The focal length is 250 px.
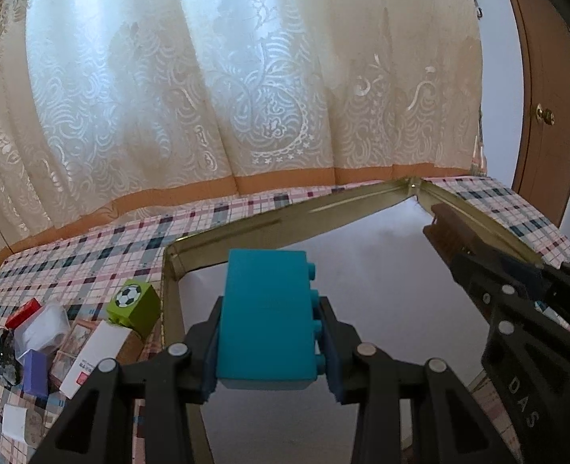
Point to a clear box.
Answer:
(42,328)

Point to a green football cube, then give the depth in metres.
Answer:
(133, 302), 0.161 metres

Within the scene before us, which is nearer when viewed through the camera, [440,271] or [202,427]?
[202,427]

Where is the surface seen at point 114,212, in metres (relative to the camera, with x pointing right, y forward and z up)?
(-0.288, 0.340, 0.037)

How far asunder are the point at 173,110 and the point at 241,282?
0.877ft

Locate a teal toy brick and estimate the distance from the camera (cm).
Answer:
(267, 316), 9.4 cm

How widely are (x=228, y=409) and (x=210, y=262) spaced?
0.130 m

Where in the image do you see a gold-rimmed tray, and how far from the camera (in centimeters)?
(239, 232), 21.2 centimeters

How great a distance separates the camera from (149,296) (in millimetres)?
174

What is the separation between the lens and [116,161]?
0.306 metres

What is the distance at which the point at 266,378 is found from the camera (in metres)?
0.076

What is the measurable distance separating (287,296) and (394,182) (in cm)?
22.5

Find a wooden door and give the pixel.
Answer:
(543, 88)

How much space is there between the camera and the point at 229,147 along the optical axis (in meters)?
0.320

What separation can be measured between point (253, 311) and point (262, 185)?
0.283m

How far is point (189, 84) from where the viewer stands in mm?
244

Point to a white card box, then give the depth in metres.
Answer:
(92, 360), 0.118 metres

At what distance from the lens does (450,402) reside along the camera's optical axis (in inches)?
1.91

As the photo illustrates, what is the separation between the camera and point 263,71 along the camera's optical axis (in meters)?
0.253

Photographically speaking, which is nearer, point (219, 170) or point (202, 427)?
point (202, 427)

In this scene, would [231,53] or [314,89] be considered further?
[314,89]

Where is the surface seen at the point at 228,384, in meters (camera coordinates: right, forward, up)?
(-0.022, 0.083, -0.062)

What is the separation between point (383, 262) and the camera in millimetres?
213
